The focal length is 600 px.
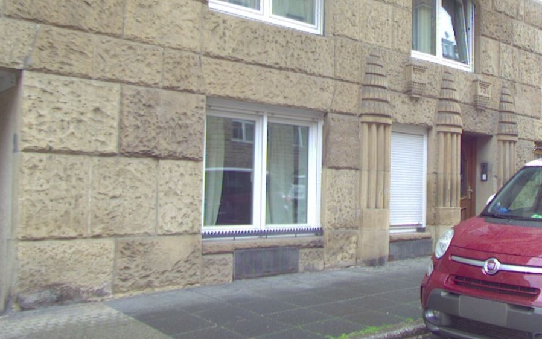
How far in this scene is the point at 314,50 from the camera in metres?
8.28

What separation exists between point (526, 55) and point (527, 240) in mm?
8599

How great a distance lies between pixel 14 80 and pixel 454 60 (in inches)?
292

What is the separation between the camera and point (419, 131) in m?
9.98

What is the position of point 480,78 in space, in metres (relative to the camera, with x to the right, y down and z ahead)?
(3.79, -1.58, 10.65)

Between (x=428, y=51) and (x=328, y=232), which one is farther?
(x=428, y=51)

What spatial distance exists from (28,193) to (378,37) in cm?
556

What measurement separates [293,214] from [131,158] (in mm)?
3050

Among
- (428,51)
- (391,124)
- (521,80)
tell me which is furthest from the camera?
(521,80)

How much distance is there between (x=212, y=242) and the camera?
24.0ft

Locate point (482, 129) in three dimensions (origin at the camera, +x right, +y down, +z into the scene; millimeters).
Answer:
(3911, -707, 10869)

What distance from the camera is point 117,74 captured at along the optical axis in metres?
6.56

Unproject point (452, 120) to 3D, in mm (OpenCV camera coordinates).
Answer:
(3086, -796, 10009)

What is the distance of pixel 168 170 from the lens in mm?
6949

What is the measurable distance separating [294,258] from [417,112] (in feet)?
10.8

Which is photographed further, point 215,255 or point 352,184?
point 352,184

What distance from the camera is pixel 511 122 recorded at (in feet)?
36.7

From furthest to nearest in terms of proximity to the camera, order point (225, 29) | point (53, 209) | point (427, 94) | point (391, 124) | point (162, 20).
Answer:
point (427, 94), point (391, 124), point (225, 29), point (162, 20), point (53, 209)

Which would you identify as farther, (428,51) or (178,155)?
(428,51)

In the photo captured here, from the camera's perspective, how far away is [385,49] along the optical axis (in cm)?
920

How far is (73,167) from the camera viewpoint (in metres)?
6.29

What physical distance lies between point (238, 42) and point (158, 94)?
130 centimetres

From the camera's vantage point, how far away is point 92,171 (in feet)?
21.1
